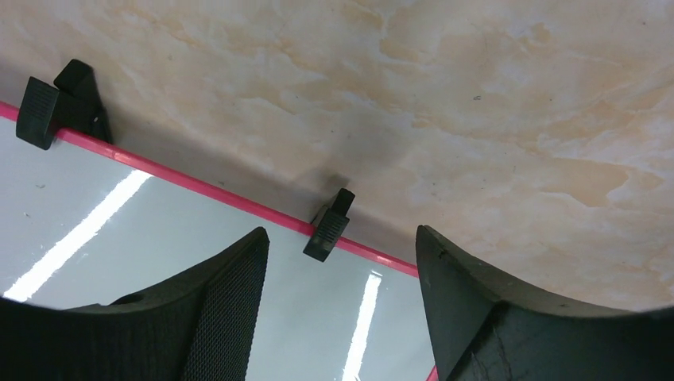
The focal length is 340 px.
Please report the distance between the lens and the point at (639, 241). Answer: Estimated at 17.8 cm.
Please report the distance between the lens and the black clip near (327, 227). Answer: Estimated at 17.9 cm.
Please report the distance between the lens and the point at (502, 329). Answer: Estimated at 6.6 cm.
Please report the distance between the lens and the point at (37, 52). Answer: Estimated at 16.6 cm.
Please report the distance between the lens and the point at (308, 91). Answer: Estimated at 14.7 cm.
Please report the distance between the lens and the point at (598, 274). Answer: Estimated at 21.3 cm.
